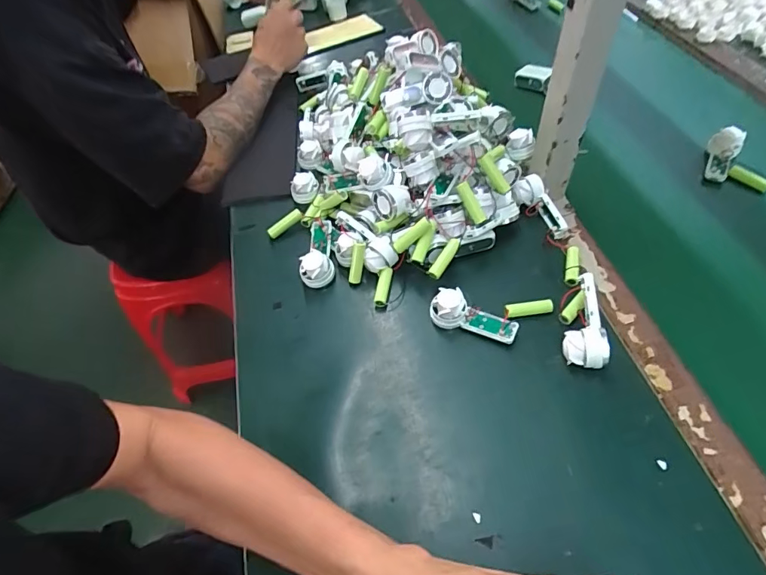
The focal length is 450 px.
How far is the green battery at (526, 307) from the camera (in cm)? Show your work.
Endpoints: (504, 312), (553, 306)
Actual span ≈ 5.4 cm
Span in the image = sqrt((553 - 504)^2 + (312 - 306)^2) = 49 px
Depth = focal length * actual span / span in the image = 450 * 5.4 / 49 = 49.6 cm
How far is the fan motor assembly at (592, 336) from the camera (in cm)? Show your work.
Endpoints: (586, 272), (586, 368)
Actual span ≈ 9.7 cm
Span in the image = 368 - 272 = 96 px
Depth = focal length * actual span / span in the image = 450 * 9.7 / 96 = 45.5 cm
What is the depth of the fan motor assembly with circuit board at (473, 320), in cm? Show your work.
Endpoints: (430, 303), (519, 325)
Actual span ≈ 9.8 cm
Span in the image = sqrt((519 - 430)^2 + (325 - 303)^2) = 92 px
Depth = focal length * actual span / span in the image = 450 * 9.8 / 92 = 47.9 cm
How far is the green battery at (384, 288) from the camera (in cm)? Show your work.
Endpoints: (387, 267), (379, 308)
Actual span ≈ 4.9 cm
Span in the image = sqrt((387 - 379)^2 + (308 - 267)^2) = 42 px
Depth = focal length * actual span / span in the image = 450 * 4.9 / 42 = 52.5 cm
